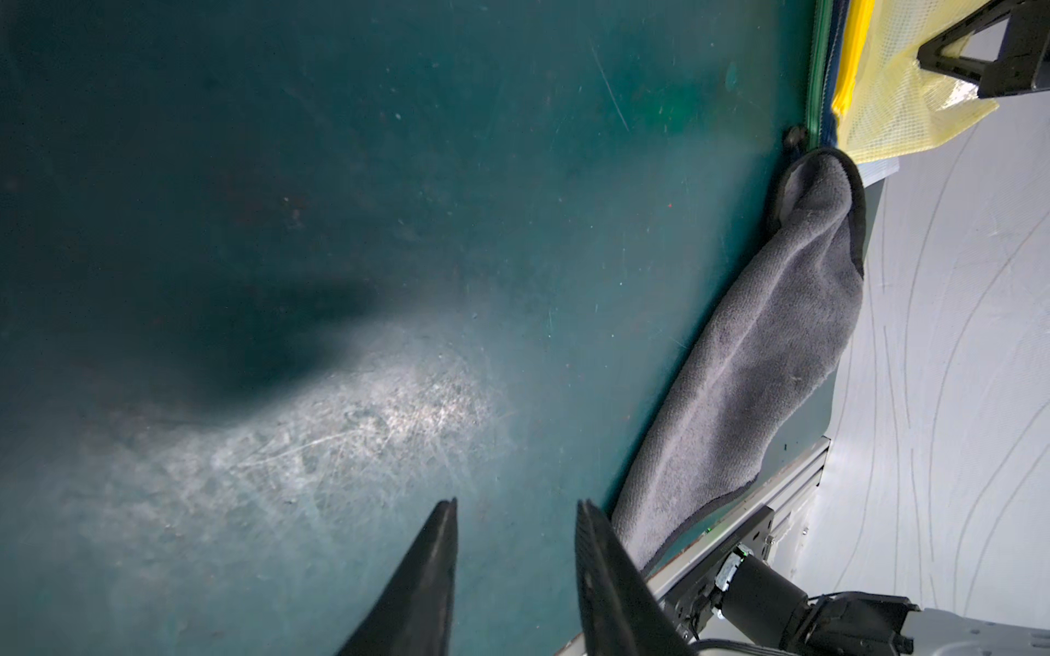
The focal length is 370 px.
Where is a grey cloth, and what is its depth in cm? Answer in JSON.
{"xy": [774, 335], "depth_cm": 27.2}
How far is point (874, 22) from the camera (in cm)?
25.3
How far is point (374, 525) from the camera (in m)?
0.14
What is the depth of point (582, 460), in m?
0.21
